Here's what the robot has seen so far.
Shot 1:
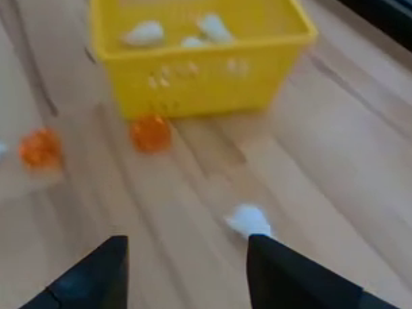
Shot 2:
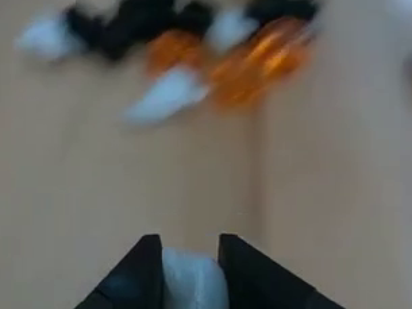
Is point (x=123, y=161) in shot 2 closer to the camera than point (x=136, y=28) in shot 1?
Yes.

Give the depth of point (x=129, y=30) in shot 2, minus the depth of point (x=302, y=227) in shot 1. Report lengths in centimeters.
-3.8 centimeters.

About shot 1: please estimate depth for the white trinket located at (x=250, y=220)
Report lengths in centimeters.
Roughly 20.7 centimeters.

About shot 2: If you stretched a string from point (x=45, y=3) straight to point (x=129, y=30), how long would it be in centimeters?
Roughly 5.0 centimeters.

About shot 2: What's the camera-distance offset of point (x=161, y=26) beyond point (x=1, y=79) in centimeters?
Roughly 2.8 centimeters.

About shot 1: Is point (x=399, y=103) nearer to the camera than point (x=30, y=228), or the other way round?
Point (x=30, y=228).

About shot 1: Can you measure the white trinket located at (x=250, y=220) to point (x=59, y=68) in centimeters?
Roughly 17.5 centimeters.

